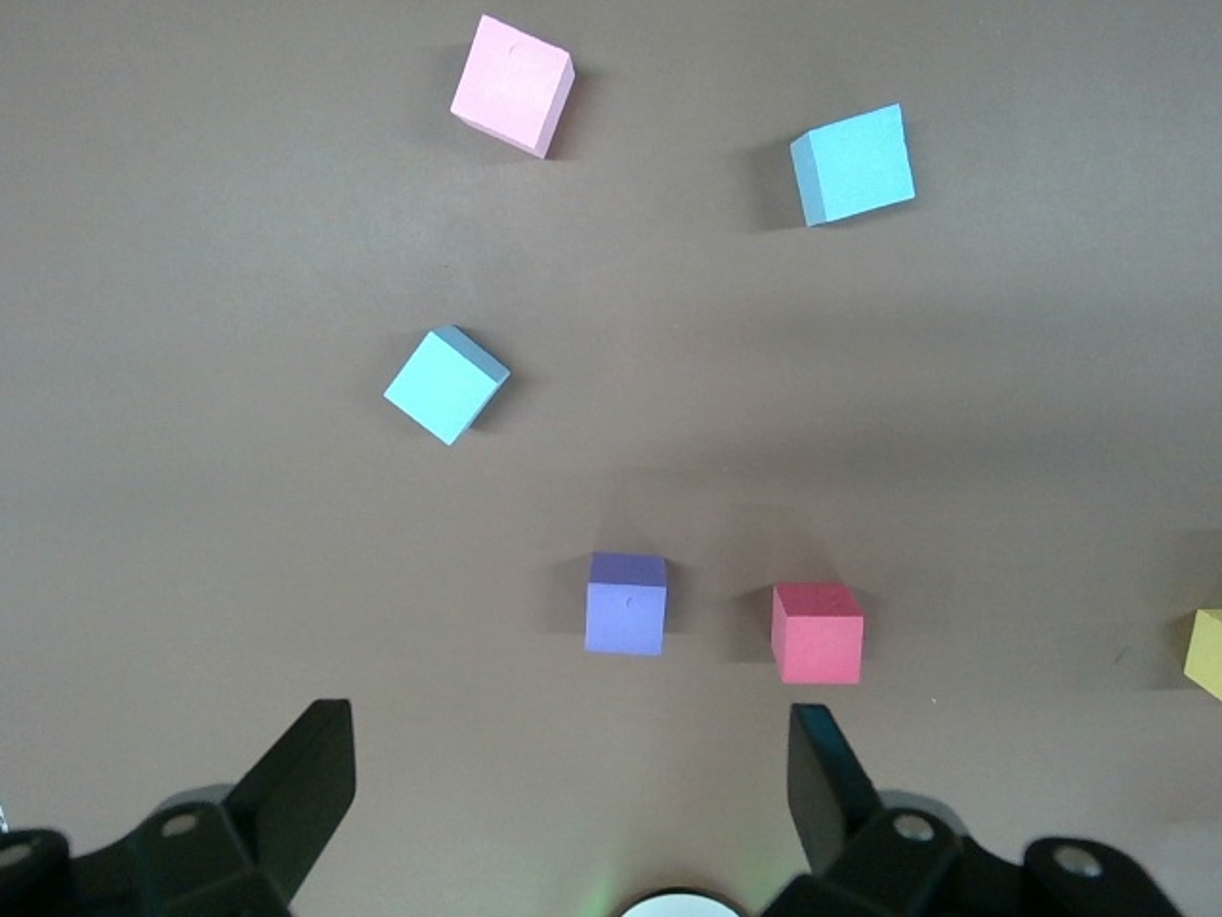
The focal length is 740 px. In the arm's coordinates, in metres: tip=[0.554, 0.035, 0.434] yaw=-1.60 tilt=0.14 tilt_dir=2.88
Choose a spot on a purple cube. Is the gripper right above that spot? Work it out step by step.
Purple cube: at (625, 593)
Where the gripper would land: (621, 419)
Gap right in the picture ≈ 0.002 m
Gap up in the picture ≈ -0.126 m
Picture right, in the arm's axes = (cos(yaw), sin(yaw)) = (cos(-1.60), sin(-1.60)) = (-0.029, -1.000)
Picture up, in the arm's axes = (-sin(yaw), cos(yaw)) = (1.000, -0.029)
Move = gap right * picture right + gap up * picture up = 0.002 * (-0.029, -1.000) + (-0.126) * (1.000, -0.029) = (-0.126, 0.002) m
New position = tip + move = (0.554, 0.035) + (-0.126, 0.002) = (0.428, 0.037) m
Distance to move = sqrt((-0.126)^2 + 0.002^2) = 0.126 m
Lined up (within 0.02 m)? 0.126 >= 0.02, so no
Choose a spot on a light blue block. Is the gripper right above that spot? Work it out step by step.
Light blue block: at (451, 377)
Where the gripper would land: (621, 419)
Gap right in the picture ≈ -0.119 m
Gap up in the picture ≈ 0.043 m
Picture right, in the arm's axes = (cos(yaw), sin(yaw)) = (cos(-1.60), sin(-1.60)) = (-0.029, -1.000)
Picture up, in the arm's axes = (-sin(yaw), cos(yaw)) = (1.000, -0.029)
Move = gap right * picture right + gap up * picture up = -0.119 * (-0.029, -1.000) + 0.043 * (1.000, -0.029) = (0.046, 0.118) m
New position = tip + move = (0.554, 0.035) + (0.046, 0.118) = (0.600, 0.153) m
Distance to move = sqrt(0.046^2 + 0.118^2) = 0.127 m
Lined up (within 0.02 m)? 0.127 >= 0.02, so no
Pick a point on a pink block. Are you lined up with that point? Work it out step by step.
Pink block: at (516, 85)
Where the gripper would land: (621, 419)
Gap right in the picture ≈ -0.063 m
Gap up in the picture ≈ 0.232 m
Picture right, in the arm's axes = (cos(yaw), sin(yaw)) = (cos(-1.60), sin(-1.60)) = (-0.029, -1.000)
Picture up, in the arm's axes = (-sin(yaw), cos(yaw)) = (1.000, -0.029)
Move = gap right * picture right + gap up * picture up = -0.063 * (-0.029, -1.000) + 0.232 * (1.000, -0.029) = (0.234, 0.056) m
New position = tip + move = (0.554, 0.035) + (0.234, 0.056) = (0.788, 0.091) m
Distance to move = sqrt(0.234^2 + 0.056^2) = 0.241 m
Lined up (within 0.02 m)? 0.241 >= 0.02, so no
